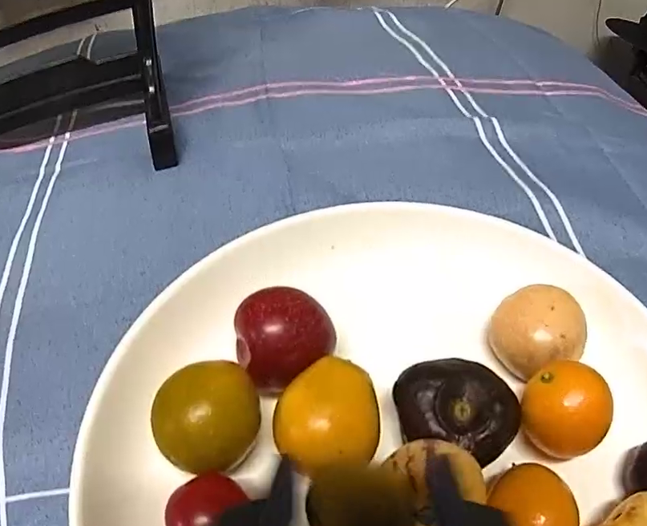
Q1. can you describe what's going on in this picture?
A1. a round plate holding a mix of small round fruits and a few potato-like items sits on a table covered with a striped cloth. dark gripper tips poke in at the bottom with a blurry olive-coloured item between them, and part of a black frame shows at the top left.

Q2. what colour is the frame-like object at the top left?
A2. it's black

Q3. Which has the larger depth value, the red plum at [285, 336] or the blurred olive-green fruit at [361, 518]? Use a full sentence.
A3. In terms of distance to the camera, between the red plum at [285, 336] and the blurred olive-green fruit at [361, 518] the larger belongs to the red plum.

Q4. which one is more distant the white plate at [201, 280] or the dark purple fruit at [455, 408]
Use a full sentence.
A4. Of the white plate at [201, 280] and the dark purple fruit at [455, 408], the one farther from the camera is the white plate.

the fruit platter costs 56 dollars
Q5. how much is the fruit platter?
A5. the fruit platter costs 56 dollars.

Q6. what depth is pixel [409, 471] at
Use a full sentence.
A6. Relative to the camera, pixel [409, 471] sits at a depth of 14 centimetres.

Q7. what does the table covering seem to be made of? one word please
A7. fabric

